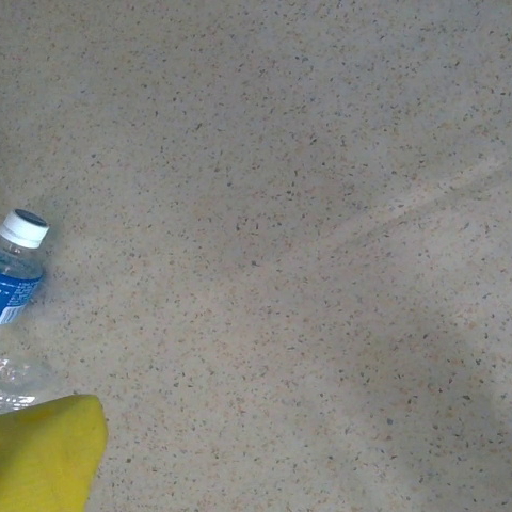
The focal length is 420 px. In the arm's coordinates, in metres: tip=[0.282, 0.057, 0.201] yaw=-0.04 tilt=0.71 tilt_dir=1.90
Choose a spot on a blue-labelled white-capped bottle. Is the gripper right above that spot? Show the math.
Blue-labelled white-capped bottle: pixel (1, 271)
Where the gripper would land: (395, 366)
Error right in the picture ≈ -0.293 m
Error up in the picture ≈ 0.071 m
Picture right, in the arm's axes = (cos(yaw), sin(yaw)) = (cos(-0.04), sin(-0.04)) = (0.999, -0.040)
Picture up, in the arm's axes = (-sin(yaw), cos(yaw)) = (0.040, 0.999)
Move = error right · picture right + error up · picture up = -0.293 · (0.999, -0.040) + 0.071 · (0.040, 0.999) = (-0.290, 0.083) m
Goal = tip + move = (0.282, 0.057) + (-0.290, 0.083) = (-0.008, 0.140) m
Length of the move = √((-0.290)² + 0.083²) = 0.302 m
Lined up (within 0.02 m)? 0.302 ≥ 0.02, so no
